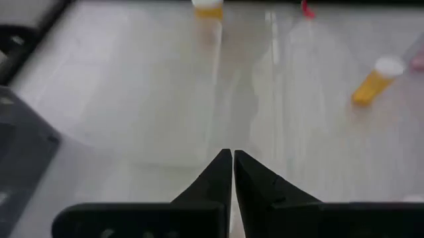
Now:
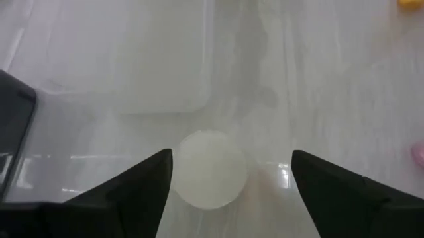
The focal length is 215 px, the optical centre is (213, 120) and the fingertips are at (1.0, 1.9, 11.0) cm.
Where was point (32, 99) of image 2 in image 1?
[56, 141]
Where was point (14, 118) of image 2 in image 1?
[39, 156]
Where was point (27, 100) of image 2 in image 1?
[52, 142]
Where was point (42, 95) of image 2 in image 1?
[64, 138]
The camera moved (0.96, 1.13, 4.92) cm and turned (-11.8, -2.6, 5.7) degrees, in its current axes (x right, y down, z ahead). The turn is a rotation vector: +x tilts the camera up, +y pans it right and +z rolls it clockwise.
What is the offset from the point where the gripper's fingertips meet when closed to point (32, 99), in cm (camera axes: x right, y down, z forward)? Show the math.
Same point in image 1: (56, 141)
Lens distortion: small
Corrected for the turn = (56, 141) rotated by (11.8, 2.6, -5.7) degrees = (72, 111)
Disparity in x = 72 - 32 = 40 px
Pixels from centre = 72 - 213 = -141 px
Depth = (focal length · move right - pixels from centre · move ahead) / disparity = (215 · 0.96 - (-141) · 4.92) / 40 = (206.4 - (-693.72)) / 40 = 900.12 / 40 = 22.5 cm
Right of the camera ≈ -19.3 cm
Down from the camera ≈ -2.3 cm
From the fingertips = (right, down, depth) - fingertips = (-19.3, -2.3, 22.5) - (1.0, 1.9, 11.0) = (-20.3, -4.2, 11.5) cm
Between the fingers? no
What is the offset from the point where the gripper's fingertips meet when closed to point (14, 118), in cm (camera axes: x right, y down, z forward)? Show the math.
Same point in image 1: (39, 156)
Lens distortion: small
Corrected for the turn = (39, 156) rotated by (11.8, 2.6, -5.7) degrees = (60, 127)
Disparity in x = 60 - 14 = 46 px
Pixels from centre = 60 - 213 = -153 px
Depth = (focal length · move right - pixels from centre · move ahead) / disparity = (215 · 0.96 - (-153) · 4.92) / 46 = (206.4 - (-752.76)) / 46 = 959.16 / 46 = 20.9 cm
Right of the camera ≈ -19.6 cm
Down from the camera ≈ -0.3 cm
From the fingertips = (right, down, depth) - fingertips = (-19.6, -0.3, 20.9) - (1.0, 1.9, 11.0) = (-20.6, -2.2, 9.9) cm
Between the fingers? no
